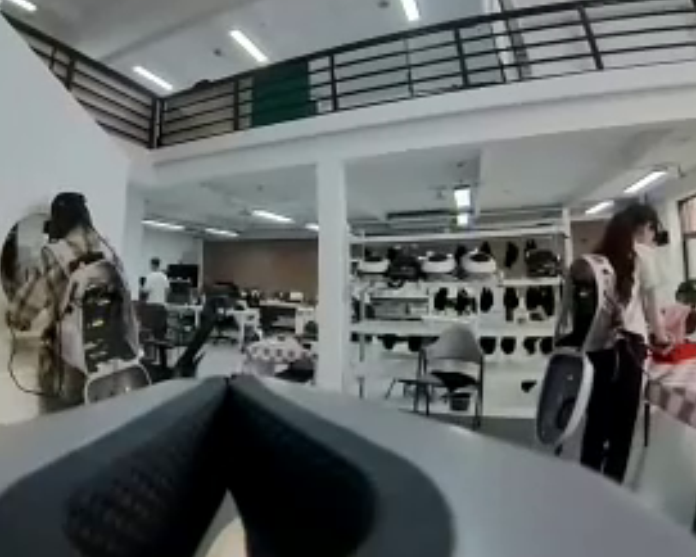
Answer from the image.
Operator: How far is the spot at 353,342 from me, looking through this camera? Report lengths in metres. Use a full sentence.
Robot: The spot at 353,342 is at a depth of 4.42m.
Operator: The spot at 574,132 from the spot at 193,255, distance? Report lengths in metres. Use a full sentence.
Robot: Going straight from the spot at 574,132 to the spot at 193,255 covers 8.00m.
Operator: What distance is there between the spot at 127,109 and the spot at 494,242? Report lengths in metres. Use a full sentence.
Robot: The distance separating the spot at 127,109 and the spot at 494,242 is roughly 4.67m.
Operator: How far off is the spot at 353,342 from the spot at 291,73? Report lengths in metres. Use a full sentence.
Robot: The direct distance between the spot at 291,73 and the spot at 353,342 works out to 3.18m.
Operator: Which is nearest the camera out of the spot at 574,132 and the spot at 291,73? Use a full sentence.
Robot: Comparing the spot at 574,132 and the spot at 291,73, the smaller distance from the camera belongs to the spot at 574,132.
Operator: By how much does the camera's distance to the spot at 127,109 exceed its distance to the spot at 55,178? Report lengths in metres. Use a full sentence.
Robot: Subtracting the depth of the spot at 55,178 from that of the spot at 127,109 gives 2.34m.
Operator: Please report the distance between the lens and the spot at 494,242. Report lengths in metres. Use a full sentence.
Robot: Looking through the camera, the spot at 494,242 is about 4.01m away.
